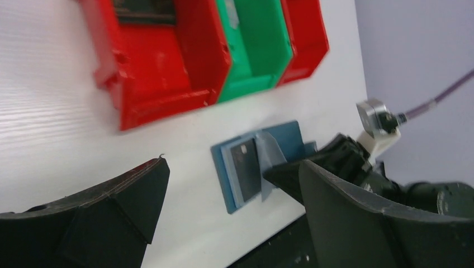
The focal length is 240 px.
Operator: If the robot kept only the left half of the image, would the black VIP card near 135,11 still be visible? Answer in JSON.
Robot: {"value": "yes"}
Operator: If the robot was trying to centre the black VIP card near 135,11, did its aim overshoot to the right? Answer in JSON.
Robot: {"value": "yes"}
